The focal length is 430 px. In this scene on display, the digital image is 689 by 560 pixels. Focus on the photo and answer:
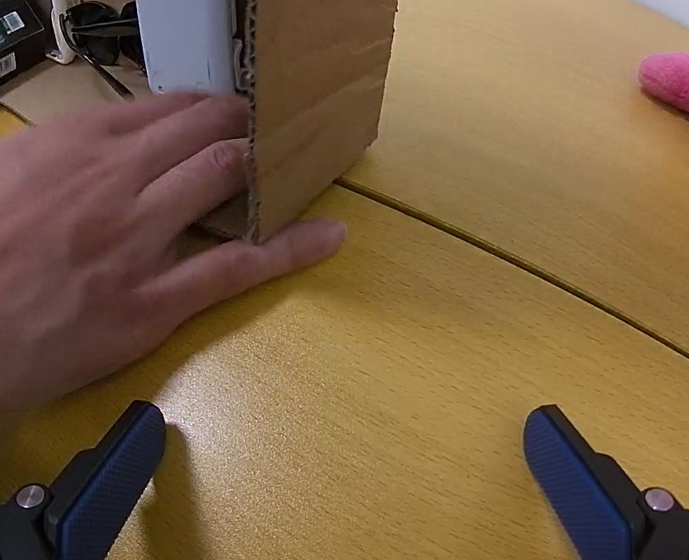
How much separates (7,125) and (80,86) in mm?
68

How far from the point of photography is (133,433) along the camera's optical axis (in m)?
0.09

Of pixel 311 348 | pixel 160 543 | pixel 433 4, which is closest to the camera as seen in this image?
pixel 160 543

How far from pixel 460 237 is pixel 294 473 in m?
0.10

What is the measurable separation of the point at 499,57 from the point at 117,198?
0.28 meters

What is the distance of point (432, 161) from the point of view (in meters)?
0.19

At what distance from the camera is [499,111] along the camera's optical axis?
219 mm

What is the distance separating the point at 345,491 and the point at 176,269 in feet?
0.28

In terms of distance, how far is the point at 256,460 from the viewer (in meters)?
0.11

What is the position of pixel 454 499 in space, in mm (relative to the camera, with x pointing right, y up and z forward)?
(31, -61, 105)

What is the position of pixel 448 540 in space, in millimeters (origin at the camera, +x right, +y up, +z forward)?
(28, -70, 97)

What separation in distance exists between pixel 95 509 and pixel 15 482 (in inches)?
2.87

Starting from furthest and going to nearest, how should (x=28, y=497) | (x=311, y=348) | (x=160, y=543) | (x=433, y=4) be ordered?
(x=433, y=4)
(x=311, y=348)
(x=160, y=543)
(x=28, y=497)

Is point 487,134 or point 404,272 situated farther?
point 487,134

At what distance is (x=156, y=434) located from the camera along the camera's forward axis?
0.344 ft

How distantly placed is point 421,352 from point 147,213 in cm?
9.6

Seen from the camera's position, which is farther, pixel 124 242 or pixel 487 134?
pixel 487 134

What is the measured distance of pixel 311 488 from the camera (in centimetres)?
10.4

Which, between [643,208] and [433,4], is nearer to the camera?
[643,208]

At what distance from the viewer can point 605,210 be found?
0.17 m

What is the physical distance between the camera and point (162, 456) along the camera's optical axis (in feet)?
0.36

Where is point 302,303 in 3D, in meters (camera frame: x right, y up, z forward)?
(-0.014, -0.008, 0.141)

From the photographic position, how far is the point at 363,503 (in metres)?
0.10
